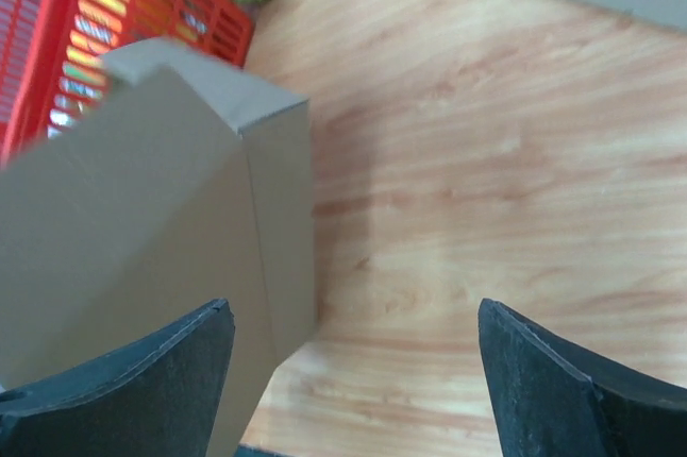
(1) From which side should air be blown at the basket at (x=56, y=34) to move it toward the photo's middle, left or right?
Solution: left
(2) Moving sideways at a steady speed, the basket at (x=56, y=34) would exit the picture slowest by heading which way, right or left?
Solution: right
